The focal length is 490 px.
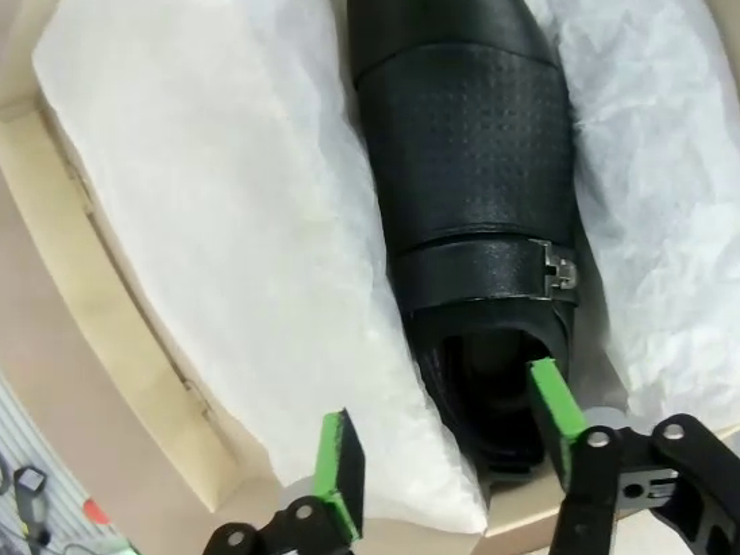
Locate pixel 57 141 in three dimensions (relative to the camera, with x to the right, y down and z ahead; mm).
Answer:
(-206, -91, 271)

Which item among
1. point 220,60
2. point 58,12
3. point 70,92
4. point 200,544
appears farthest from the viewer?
point 200,544

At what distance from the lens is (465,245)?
184 millimetres

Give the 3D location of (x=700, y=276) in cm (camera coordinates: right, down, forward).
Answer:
(14.8, -0.1, 18.6)

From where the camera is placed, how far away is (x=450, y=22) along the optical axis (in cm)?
16.9

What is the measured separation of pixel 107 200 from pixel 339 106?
156mm

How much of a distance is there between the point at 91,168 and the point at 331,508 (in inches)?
8.87

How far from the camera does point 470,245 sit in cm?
18.4

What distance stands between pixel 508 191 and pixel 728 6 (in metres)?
0.142

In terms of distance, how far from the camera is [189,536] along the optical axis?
42.3 cm

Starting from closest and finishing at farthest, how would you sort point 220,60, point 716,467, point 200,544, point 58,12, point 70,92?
1. point 716,467
2. point 220,60
3. point 58,12
4. point 70,92
5. point 200,544

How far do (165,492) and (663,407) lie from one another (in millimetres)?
411

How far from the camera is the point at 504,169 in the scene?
18.2cm

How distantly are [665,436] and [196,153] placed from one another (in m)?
0.193

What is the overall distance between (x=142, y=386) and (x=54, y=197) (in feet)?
0.476

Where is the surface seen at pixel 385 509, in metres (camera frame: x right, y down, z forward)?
(0.009, 0.125, 0.245)

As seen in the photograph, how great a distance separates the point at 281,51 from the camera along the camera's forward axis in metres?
0.152

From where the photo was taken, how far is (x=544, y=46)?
174 millimetres

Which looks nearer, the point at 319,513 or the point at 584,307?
the point at 319,513

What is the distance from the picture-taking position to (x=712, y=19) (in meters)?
0.157

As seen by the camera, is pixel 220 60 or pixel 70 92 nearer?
pixel 220 60

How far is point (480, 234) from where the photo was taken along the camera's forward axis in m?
0.185
